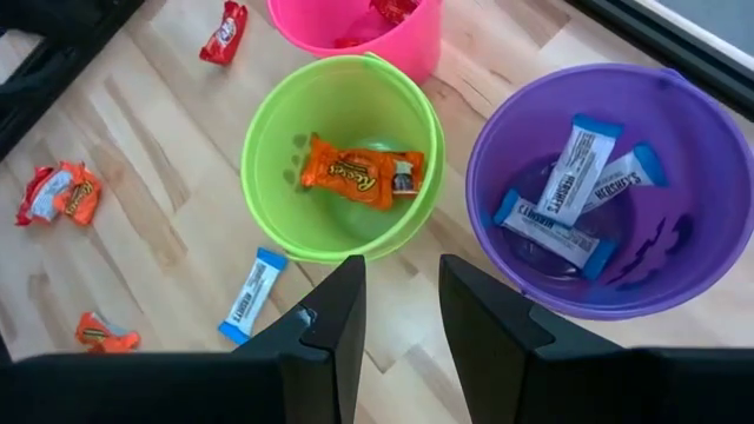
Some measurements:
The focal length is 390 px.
To place the round purple plastic cup seen at (687, 223) at the green cup seen at (349, 99), would a person move it down or up in the picture? Return JSON.

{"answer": "up"}

In the wrist camera image, does the green cup seen at (349, 99) need to be moved right or left to be at the round purple plastic cup seen at (687, 223)? Return JSON.

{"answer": "right"}

The round purple plastic cup seen at (687, 223) doesn't move, so does the pink cup seen at (312, 21) have to travel farther from the camera or closer to the camera to get to it? Return JSON.

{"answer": "closer"}

Which is it in the photo: is the pink cup seen at (312, 21) to the left or to the right of the round purple plastic cup seen at (687, 223)? Return JSON.

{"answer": "left"}

In the image, to move the pink cup seen at (312, 21) to the round purple plastic cup seen at (687, 223), is the direction down or up? Return JSON.

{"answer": "down"}

